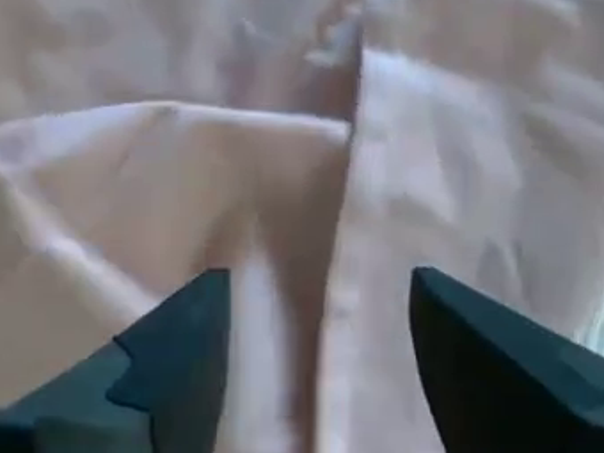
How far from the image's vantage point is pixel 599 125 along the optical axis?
0.193m

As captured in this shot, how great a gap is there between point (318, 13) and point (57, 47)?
97 mm

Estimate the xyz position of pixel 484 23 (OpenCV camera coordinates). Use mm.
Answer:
(62, -69, 197)

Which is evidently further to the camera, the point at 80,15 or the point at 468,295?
the point at 80,15

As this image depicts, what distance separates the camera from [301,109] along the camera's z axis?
200 millimetres

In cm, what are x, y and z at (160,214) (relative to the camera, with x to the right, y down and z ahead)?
(-5.0, -0.5, 20.2)

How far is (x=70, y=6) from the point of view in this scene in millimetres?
206

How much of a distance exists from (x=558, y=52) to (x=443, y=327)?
0.468 feet

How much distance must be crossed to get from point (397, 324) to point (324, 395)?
0.112ft

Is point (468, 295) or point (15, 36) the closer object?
point (468, 295)

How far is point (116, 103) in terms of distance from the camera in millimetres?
204

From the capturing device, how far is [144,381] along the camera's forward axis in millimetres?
64

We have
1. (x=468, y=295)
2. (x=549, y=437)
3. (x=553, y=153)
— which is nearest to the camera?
(x=549, y=437)

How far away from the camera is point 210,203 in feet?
0.661

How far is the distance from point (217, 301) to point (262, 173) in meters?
0.114

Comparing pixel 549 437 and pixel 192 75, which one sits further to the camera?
pixel 192 75

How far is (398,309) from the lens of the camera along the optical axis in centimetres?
19.6

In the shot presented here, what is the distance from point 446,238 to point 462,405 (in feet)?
0.375

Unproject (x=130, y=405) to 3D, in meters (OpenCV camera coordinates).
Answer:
(-0.018, 0.018, 0.059)

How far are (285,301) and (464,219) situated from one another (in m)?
0.066

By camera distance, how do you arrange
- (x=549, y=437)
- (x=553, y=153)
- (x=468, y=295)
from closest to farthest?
1. (x=549, y=437)
2. (x=468, y=295)
3. (x=553, y=153)

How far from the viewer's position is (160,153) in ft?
0.666

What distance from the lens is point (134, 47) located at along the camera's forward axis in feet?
0.671
